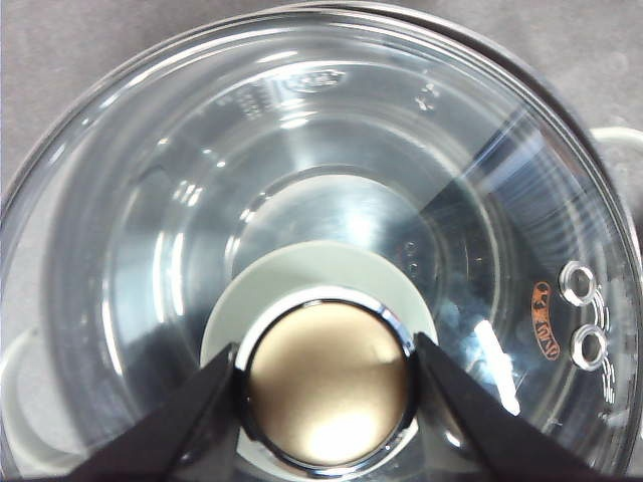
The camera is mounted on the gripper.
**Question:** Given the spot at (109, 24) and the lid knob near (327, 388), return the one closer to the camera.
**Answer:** lid knob near (327, 388)

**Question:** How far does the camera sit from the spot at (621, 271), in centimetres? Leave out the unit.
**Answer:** 17.9

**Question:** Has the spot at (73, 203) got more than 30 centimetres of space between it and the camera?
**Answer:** no

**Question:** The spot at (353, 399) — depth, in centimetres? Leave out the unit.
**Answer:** 10.0

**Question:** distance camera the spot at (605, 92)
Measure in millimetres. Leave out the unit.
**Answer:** 315

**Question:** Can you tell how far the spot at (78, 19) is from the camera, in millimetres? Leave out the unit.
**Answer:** 308

